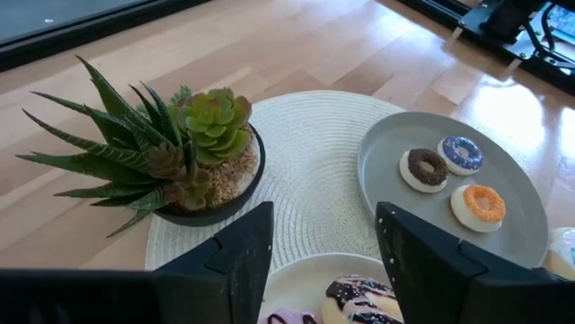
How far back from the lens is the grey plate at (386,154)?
About 32.6 cm.
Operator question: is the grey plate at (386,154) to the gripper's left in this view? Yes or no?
No.
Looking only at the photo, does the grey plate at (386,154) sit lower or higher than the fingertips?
Higher.
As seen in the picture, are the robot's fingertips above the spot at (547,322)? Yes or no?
Yes.
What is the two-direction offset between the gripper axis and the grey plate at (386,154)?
9.7 cm to the right and 4.4 cm down.
